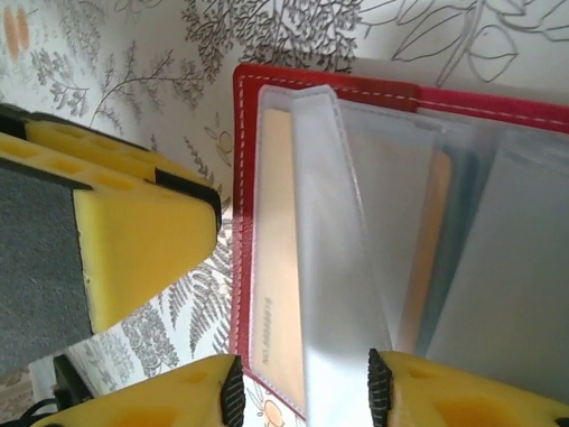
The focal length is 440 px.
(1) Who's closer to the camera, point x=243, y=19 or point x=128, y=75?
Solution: That's point x=243, y=19.
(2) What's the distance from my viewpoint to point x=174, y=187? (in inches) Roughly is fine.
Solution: Approximately 5 inches.
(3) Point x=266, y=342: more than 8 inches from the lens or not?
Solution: no
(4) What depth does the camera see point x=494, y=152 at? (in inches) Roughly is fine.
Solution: It's about 3 inches away.
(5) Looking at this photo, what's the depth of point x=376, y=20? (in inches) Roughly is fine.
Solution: That's 4 inches.
